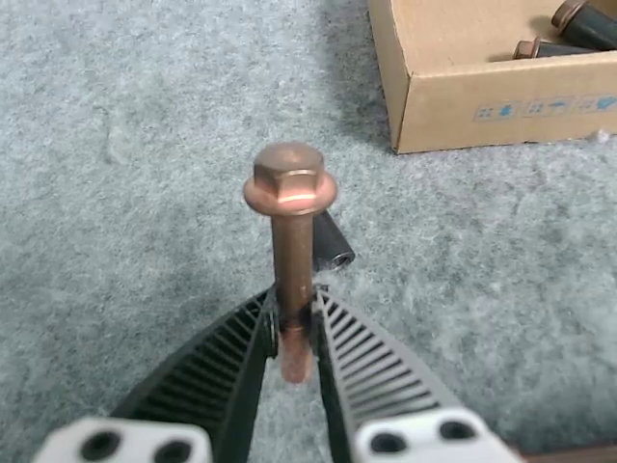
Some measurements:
Input: How far off is the spot at (377, 148) from the spot at (89, 207)? Answer in cm.
Output: about 15.2 cm
Input: What's the straight distance from the spot at (301, 62) over to the spot at (81, 197)? Answer in cm.
Output: about 14.4 cm
Input: Which has more distance from the camera: the spot at (429, 285) or the spot at (377, 148)?
Output: the spot at (377, 148)
